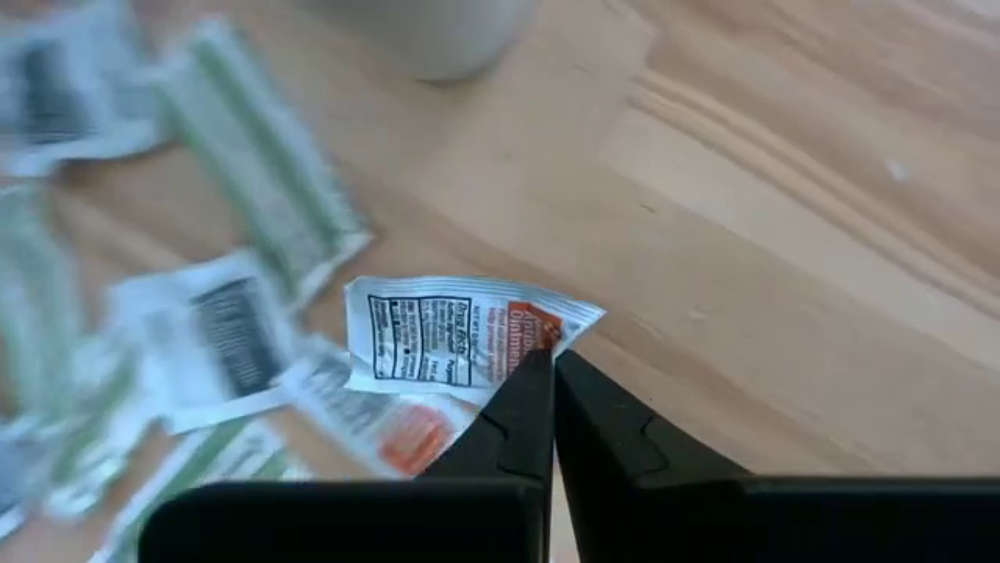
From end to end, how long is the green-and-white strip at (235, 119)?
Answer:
83 millimeters.
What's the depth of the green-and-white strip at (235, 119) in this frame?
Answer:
156 millimeters.
